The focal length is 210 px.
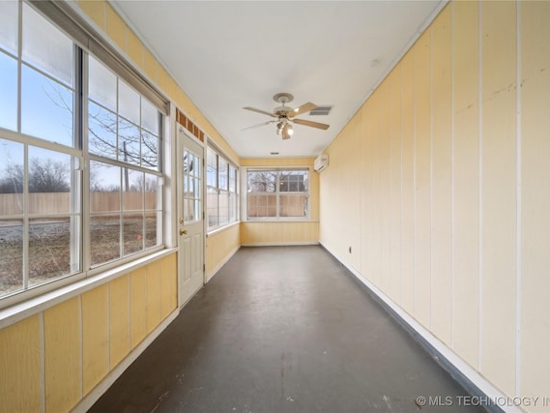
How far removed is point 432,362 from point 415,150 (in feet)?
5.78

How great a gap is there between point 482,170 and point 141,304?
2707 mm

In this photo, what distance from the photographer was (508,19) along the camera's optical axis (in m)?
1.08

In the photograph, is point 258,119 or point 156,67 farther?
point 258,119

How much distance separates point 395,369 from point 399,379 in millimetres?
88

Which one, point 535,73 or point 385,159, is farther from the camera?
point 385,159

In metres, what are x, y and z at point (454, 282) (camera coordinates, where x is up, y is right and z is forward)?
(-0.55, 1.30, 1.45)

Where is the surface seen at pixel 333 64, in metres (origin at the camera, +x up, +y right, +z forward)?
(1.48, 0.62, 2.15)

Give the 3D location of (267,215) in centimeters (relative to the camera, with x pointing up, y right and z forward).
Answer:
(-26, -20, 641)

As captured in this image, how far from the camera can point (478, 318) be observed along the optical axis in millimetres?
1267

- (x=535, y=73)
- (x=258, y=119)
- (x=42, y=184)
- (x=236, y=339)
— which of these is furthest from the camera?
(x=258, y=119)

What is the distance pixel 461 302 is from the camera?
1393 mm

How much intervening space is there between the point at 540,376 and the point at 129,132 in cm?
305

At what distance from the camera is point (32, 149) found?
3.84 feet

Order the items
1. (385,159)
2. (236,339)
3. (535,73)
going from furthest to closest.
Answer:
(385,159), (236,339), (535,73)

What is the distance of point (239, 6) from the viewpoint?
1.56 m

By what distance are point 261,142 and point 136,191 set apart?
3.27 m

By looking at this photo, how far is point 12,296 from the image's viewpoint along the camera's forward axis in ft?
3.51

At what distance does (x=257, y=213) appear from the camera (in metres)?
6.43

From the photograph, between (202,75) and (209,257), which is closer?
(202,75)

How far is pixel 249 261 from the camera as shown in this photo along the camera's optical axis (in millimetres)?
4598

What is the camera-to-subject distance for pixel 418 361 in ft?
5.31

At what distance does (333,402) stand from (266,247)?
4.77 m
